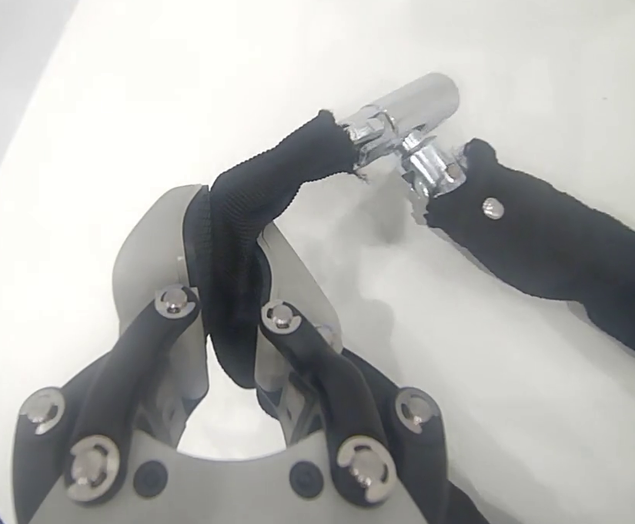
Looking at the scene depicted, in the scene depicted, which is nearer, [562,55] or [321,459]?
[321,459]

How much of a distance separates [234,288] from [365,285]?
7.0cm

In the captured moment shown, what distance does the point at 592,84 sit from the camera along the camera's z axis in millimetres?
138

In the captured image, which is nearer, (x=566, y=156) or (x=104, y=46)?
(x=566, y=156)

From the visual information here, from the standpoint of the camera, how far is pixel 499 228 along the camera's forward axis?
0.134 m

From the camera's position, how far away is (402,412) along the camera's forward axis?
81mm

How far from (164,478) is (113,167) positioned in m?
0.172

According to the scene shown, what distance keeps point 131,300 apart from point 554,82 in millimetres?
160

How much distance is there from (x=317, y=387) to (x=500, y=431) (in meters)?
0.119

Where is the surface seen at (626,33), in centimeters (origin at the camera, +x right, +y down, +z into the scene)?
(10.6, -7.7, 13.3)

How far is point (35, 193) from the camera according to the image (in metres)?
0.195

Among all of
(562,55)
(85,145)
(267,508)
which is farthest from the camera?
(85,145)

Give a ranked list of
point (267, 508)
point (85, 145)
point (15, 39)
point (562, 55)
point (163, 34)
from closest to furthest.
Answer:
1. point (267, 508)
2. point (562, 55)
3. point (163, 34)
4. point (85, 145)
5. point (15, 39)

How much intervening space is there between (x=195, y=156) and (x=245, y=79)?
0.143 feet

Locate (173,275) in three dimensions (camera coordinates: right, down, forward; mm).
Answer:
(-40, 4, 100)

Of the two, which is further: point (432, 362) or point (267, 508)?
point (432, 362)

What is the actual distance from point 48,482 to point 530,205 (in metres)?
0.149

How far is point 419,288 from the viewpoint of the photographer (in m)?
0.163

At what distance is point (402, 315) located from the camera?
6.56 inches

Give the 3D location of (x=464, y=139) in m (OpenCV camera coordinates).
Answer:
(0.055, -0.047, 0.149)

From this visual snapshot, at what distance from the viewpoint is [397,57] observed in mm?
147

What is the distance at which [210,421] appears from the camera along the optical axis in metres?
0.197

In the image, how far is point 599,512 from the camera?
6.41 inches
